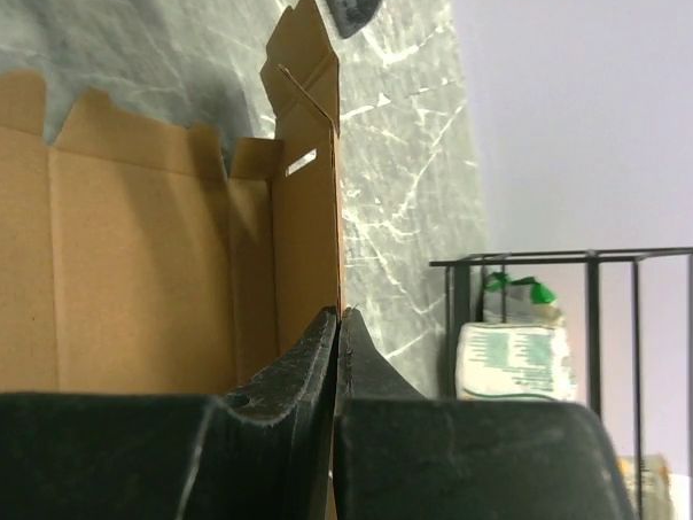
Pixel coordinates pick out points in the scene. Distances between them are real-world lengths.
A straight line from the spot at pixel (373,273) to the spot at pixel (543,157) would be 40 centimetres long.
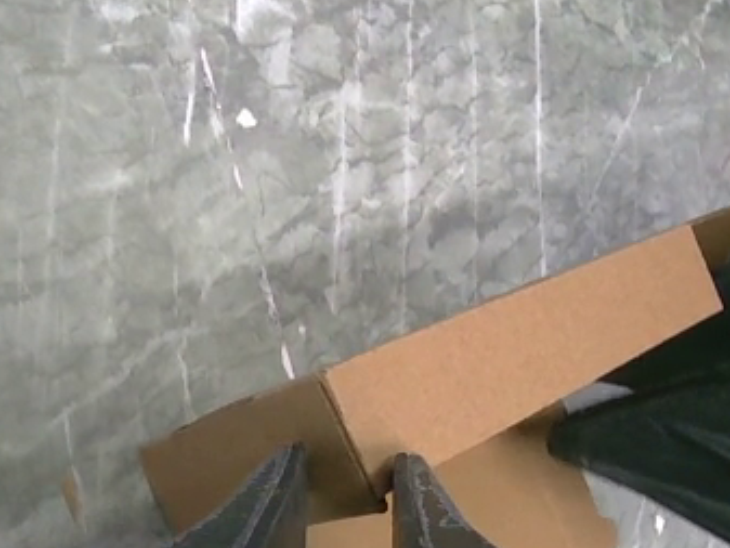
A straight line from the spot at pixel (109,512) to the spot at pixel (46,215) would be 7 centimetres long.
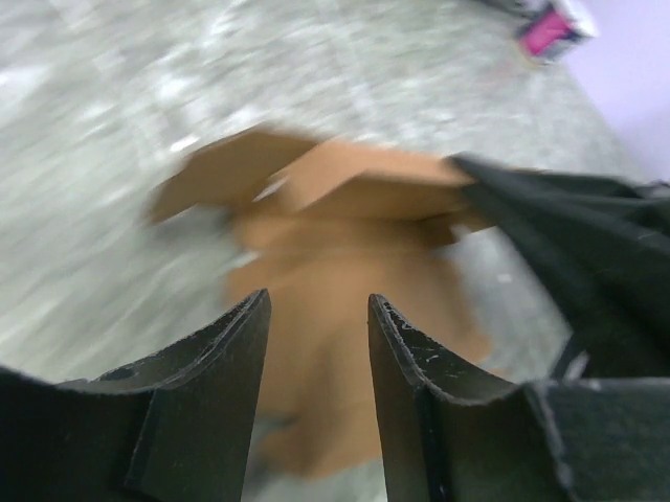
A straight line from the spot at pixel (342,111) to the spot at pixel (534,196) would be 17 centimetres long.
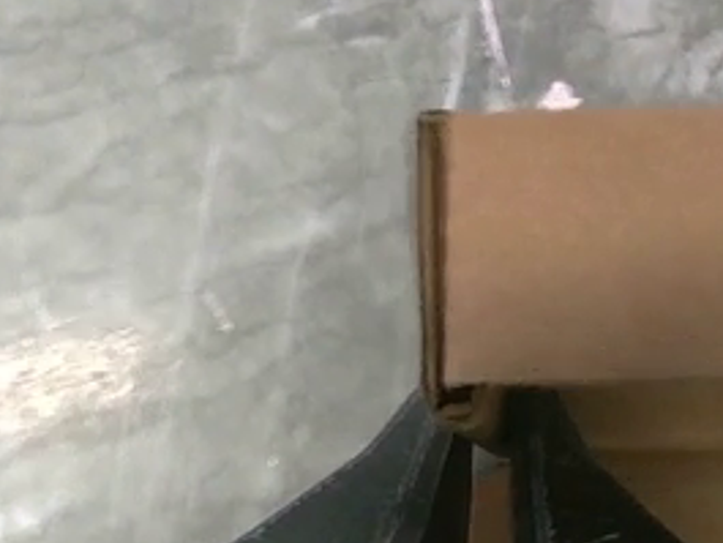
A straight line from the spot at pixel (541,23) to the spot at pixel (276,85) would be 5 centimetres long.
